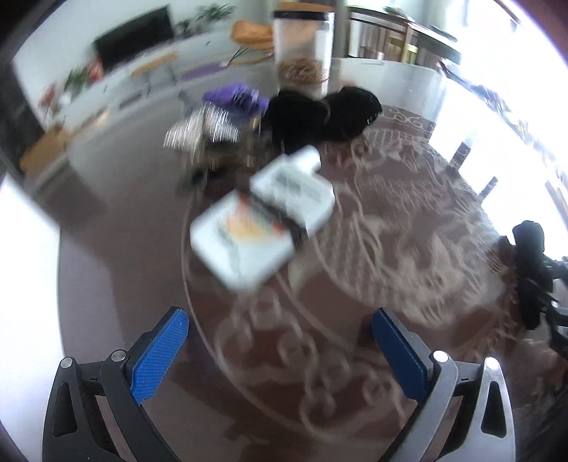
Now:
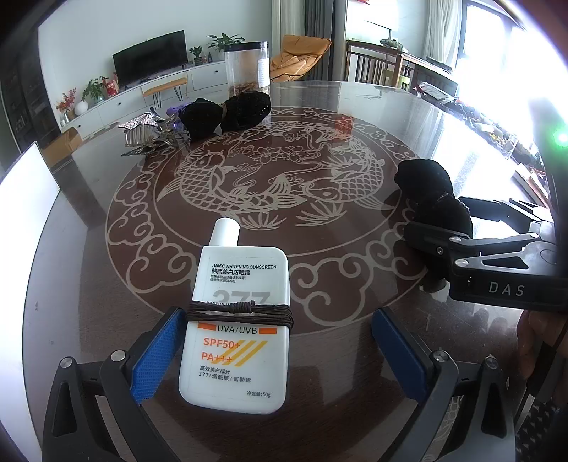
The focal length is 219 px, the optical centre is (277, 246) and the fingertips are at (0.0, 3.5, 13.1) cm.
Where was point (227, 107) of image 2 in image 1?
[331, 109]
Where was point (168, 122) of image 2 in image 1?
[246, 129]
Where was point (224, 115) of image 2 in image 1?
[328, 120]
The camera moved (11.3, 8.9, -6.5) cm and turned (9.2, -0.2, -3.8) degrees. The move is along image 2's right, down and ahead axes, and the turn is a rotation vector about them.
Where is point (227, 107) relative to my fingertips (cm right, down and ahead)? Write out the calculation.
Match in image 1: (331, 109)
Lens distortion: too large to triangulate
Depth: about 23.0 cm
Right of the camera: about -6.3 cm
Down from the camera: about -17.4 cm
Offset = (right, down, depth) - fingertips = (-6.3, -17.4, 23.0) - (0.0, 3.5, 13.1) = (-6.3, -20.9, 9.9) cm
Would the fingertips close on that exact spot? no
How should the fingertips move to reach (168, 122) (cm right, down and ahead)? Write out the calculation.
Match in image 1: (246, 129)
Lens distortion: too large to triangulate
Depth: about 20.6 cm
Right of the camera: about -12.9 cm
Down from the camera: about -14.8 cm
Offset = (right, down, depth) - fingertips = (-12.9, -14.8, 20.6) - (0.0, 3.5, 13.1) = (-12.9, -18.3, 7.5) cm
Would the fingertips close on that exact spot? no
